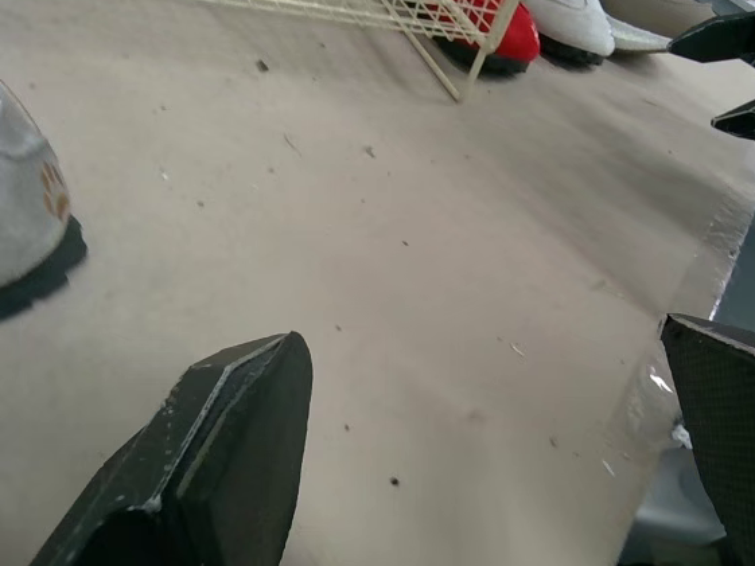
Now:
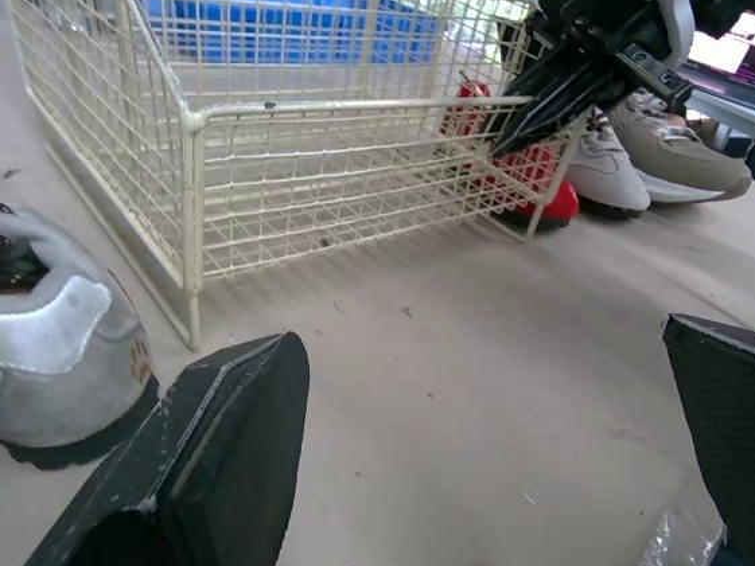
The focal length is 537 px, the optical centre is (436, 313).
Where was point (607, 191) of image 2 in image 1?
[573, 30]
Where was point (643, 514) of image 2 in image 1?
[623, 363]
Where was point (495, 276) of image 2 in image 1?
[460, 118]
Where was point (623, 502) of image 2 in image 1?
[605, 351]
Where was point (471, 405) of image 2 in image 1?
[450, 255]
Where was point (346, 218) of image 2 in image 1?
[286, 38]
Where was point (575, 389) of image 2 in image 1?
[551, 240]
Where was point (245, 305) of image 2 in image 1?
[176, 135]
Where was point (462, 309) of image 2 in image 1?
[428, 152]
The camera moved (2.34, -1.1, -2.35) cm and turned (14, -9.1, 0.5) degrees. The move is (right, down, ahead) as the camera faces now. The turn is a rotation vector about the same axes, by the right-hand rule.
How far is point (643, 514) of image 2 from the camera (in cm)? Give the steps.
Match in image 1: (623, 363)
Lens distortion: small
With the camera's turn undone = (623, 363) rotated by (-14, 9.1, -0.5) degrees = (741, 509)
Shift in x = 741 - 643 = 98 px
Pixels from centre = 741 - 436 = 305 px
Depth = (focal length * move right - pixels from centre * move ahead) / shift = (537 * 2.34 - 305 * (-2.35)) / 98 = (1256.58 - (-716.75)) / 98 = 1973.33 / 98 = 20.1 cm
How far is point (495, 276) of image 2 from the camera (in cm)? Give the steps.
Match in image 1: (460, 118)
Lens distortion: small
With the camera's turn undone = (460, 118) rotated by (-14, 9.1, -0.5) degrees = (542, 254)
Shift in x = 542 - 495 = 47 px
Pixels from centre = 542 - 436 = 106 px
Depth = (focal length * move right - pixels from centre * move ahead) / shift = (537 * 2.34 - 106 * (-2.35)) / 47 = (1256.58 - (-249.1)) / 47 = 1505.68 / 47 = 32.0 cm
